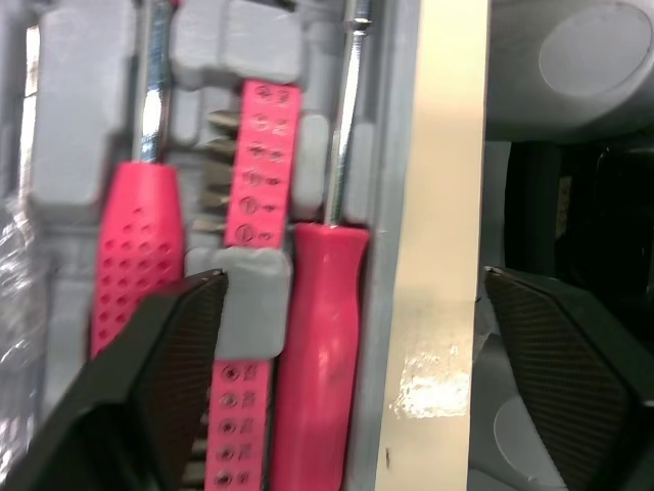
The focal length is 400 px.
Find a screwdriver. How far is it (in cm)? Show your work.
Location: (319, 355)
Edges: (295, 243), (363, 250)
Size in the image = sqrt((363 - 295)^2 + (250 - 243)^2) = 68 px
Real size: about 2.0 cm
Distance = focal length * real size / size in the image = 400 * 2.0 / 68 = 11.8 cm
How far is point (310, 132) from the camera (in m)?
0.120
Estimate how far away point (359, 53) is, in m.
0.125
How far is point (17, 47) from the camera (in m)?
0.104
